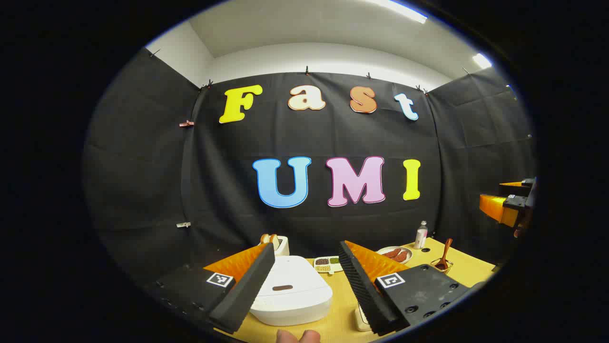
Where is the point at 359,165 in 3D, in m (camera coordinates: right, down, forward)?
(0.308, -0.059, 0.822)

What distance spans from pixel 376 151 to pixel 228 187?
90.3 centimetres

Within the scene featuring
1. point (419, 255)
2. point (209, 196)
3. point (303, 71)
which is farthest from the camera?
point (303, 71)

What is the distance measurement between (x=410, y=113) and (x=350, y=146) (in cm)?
61.3

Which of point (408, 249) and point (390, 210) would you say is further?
point (390, 210)

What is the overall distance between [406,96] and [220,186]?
1.52 meters

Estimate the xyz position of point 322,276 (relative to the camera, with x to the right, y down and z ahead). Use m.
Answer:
(0.074, 0.493, 0.515)

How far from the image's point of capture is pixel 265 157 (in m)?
0.82

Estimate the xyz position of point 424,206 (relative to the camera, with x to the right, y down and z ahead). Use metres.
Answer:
(0.838, 0.249, 0.809)

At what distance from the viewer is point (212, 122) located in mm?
815

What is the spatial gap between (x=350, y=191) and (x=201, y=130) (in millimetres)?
1035

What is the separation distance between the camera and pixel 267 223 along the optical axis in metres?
0.80

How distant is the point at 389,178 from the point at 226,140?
1018 mm

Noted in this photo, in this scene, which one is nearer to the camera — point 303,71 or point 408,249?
point 408,249

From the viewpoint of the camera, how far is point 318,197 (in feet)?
2.66

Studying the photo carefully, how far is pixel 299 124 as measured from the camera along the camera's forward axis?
834mm

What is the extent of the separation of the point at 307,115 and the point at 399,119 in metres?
0.64

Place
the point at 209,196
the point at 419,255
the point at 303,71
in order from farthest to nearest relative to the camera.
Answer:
the point at 303,71, the point at 209,196, the point at 419,255

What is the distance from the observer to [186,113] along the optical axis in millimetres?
744

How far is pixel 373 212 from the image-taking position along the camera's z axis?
31.62 inches

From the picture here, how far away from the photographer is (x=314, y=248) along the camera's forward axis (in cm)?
79.1

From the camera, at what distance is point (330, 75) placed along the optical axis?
2.800 ft
